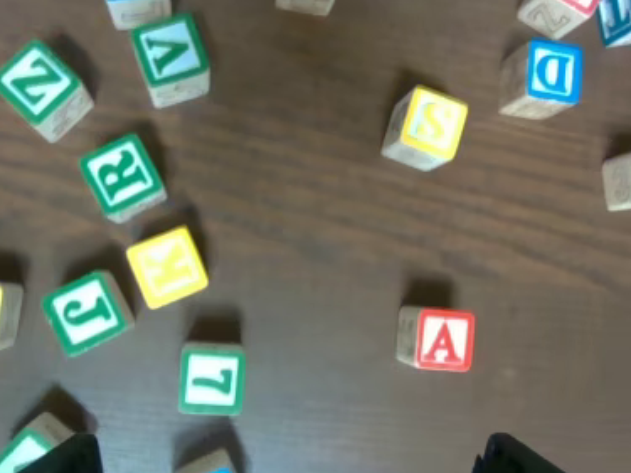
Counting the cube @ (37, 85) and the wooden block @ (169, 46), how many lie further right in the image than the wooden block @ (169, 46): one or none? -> none
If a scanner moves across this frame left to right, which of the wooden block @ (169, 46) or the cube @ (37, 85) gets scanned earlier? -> the cube
